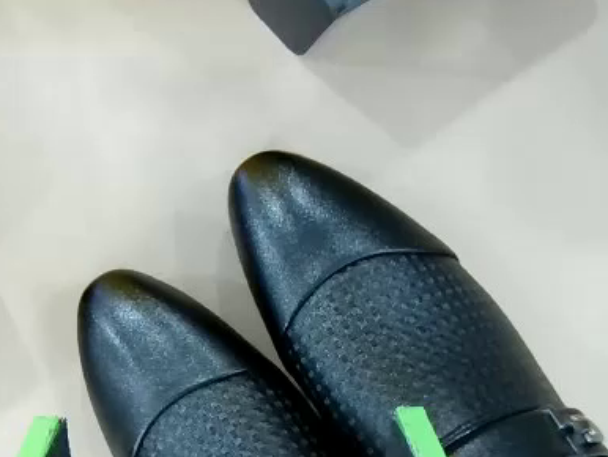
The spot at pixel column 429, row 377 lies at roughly eighteen centimetres from the camera.
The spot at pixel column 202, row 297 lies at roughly twenty-five centimetres from the camera.
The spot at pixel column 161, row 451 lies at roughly nineteen centimetres from the camera.
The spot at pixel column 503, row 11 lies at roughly twenty-eight centimetres from the camera.
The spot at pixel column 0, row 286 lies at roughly twenty-five centimetres from the camera.
